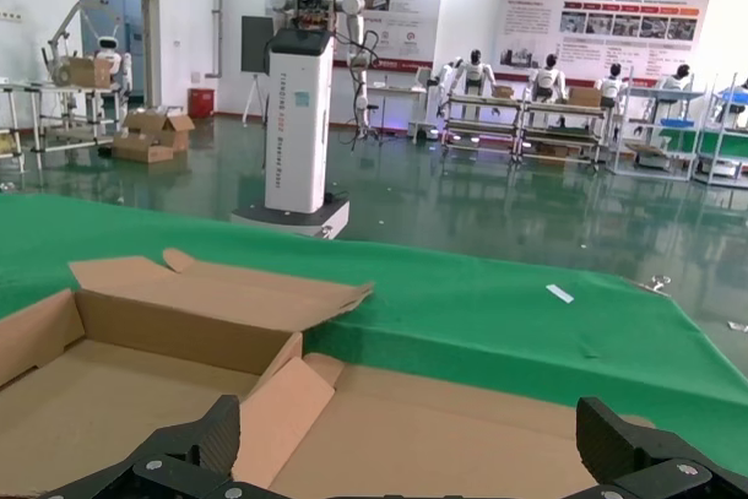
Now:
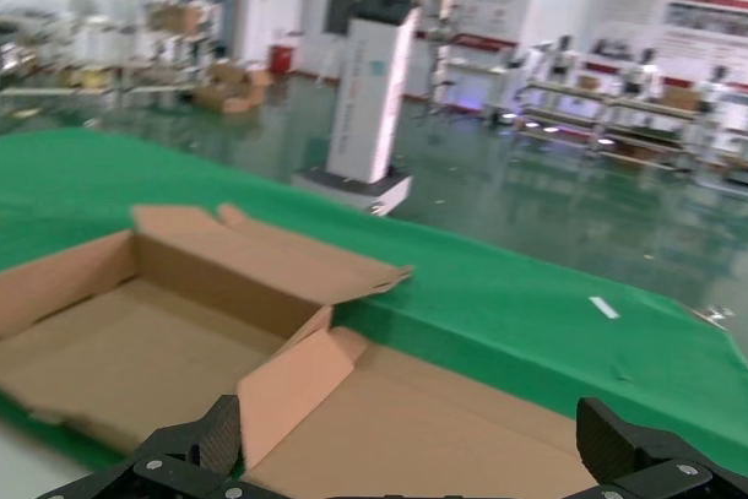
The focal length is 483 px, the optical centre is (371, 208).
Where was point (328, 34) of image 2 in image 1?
[246, 73]
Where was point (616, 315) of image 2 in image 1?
[571, 299]
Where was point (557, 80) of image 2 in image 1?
[474, 92]
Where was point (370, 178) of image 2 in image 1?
[311, 207]
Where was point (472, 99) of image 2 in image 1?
[397, 120]
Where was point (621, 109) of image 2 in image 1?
[536, 113]
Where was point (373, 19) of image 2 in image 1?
[292, 51]
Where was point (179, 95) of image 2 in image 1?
[98, 149]
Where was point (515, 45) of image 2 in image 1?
[430, 64]
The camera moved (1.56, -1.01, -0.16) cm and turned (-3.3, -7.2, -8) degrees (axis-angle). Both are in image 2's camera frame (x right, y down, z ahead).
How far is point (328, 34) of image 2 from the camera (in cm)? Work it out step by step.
Match in image 1: (246, 73)
Lens distortion: small
Corrected for the turn = (246, 73) rotated by (3.3, 7.2, 8) degrees = (329, 34)
Disparity in x = 329 - 328 = 1 px, too small to triangulate
Depth: about 704.2 cm
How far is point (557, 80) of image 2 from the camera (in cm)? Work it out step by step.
Match in image 1: (474, 92)
Lens distortion: small
Corrected for the turn = (474, 92) rotated by (3.3, 7.2, 8) degrees = (560, 78)
Disparity in x = 560 - 557 = 3 px, too small to triangulate
Depth: about 592.8 cm
